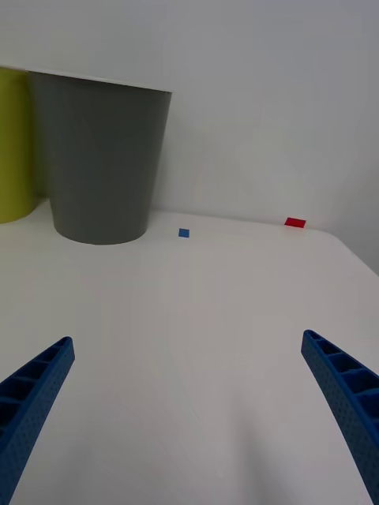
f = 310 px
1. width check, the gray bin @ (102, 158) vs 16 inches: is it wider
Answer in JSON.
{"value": false}
